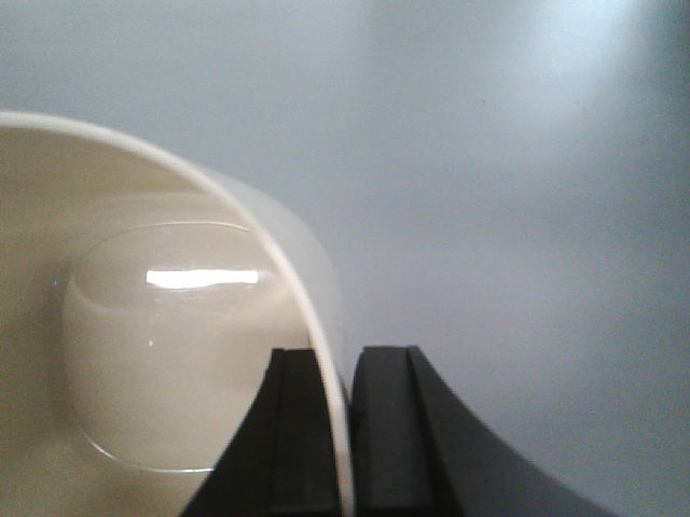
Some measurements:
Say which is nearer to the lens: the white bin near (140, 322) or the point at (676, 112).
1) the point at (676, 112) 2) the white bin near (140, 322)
2
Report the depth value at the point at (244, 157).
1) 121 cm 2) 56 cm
1
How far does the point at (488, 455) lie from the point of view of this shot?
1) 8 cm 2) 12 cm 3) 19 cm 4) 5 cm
1
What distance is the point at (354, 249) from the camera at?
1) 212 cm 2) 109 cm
2
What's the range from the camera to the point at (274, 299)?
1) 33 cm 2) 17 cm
2
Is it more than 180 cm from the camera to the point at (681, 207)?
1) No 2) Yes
1
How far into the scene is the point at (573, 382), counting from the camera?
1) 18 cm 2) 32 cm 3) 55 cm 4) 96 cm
4
